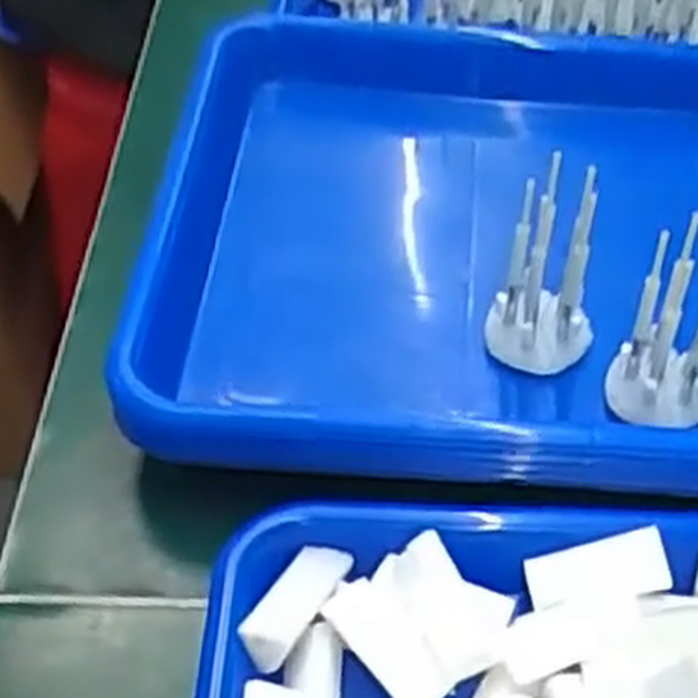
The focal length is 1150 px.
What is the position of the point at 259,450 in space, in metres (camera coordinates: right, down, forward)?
(-0.029, 0.034, 0.390)

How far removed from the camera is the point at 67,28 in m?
1.069

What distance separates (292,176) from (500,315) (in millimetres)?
142

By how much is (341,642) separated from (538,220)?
0.518 feet

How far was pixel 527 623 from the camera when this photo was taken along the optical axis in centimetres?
34.7

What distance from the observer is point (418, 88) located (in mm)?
552

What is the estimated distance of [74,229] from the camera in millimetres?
1142

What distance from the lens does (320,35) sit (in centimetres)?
55.0

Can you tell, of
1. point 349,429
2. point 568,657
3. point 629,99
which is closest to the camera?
point 568,657

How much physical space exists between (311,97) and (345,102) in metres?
0.017

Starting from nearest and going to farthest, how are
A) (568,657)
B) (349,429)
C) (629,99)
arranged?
(568,657), (349,429), (629,99)

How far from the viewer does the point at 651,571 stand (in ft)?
1.180

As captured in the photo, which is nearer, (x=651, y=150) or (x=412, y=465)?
(x=412, y=465)

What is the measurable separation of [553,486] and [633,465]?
0.092 ft

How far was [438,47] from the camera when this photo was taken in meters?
0.546

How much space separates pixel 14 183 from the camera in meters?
1.123

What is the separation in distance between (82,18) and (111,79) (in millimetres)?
76

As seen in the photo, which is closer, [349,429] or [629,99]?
[349,429]

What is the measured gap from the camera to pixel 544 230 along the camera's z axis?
39.5cm

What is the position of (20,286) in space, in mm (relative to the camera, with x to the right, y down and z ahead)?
(-317, -56, 1185)

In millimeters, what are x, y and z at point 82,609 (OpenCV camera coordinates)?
(-87, 86, 380)

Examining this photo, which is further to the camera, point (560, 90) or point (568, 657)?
point (560, 90)

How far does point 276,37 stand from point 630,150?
0.568 feet
